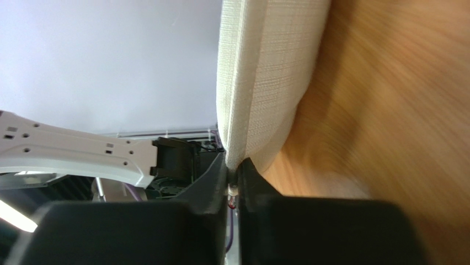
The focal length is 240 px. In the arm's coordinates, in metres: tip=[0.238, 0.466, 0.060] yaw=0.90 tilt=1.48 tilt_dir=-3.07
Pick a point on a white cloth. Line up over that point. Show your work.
White cloth: at (271, 28)
Spot straight below the gripper: (301, 157)
Offset right in the image ≈ 0.050 m, after correcting for the viewing angle (in raw pixels, the point is left of the landing spot)
Offset up in the image ≈ 0.063 m
Image right, in the arm's axes = (cos(yaw), sin(yaw)) = (cos(0.90), sin(0.90)) = (0.622, 0.783)
Image up, in the arm's axes = (-sin(yaw), cos(yaw)) = (-0.783, 0.622)
Move = offset right × image right + offset up × image up = 0.050 × (0.622, 0.783) + 0.063 × (-0.783, 0.622) = (-0.018, 0.078) m
Target = tip + move = (0.238, 0.466) + (-0.018, 0.078) = (0.220, 0.544) m
Length of the move = √((-0.018)² + 0.078²) = 0.080 m
Lined up already (within 0.02 m)? 0.080 ≥ 0.02, so no
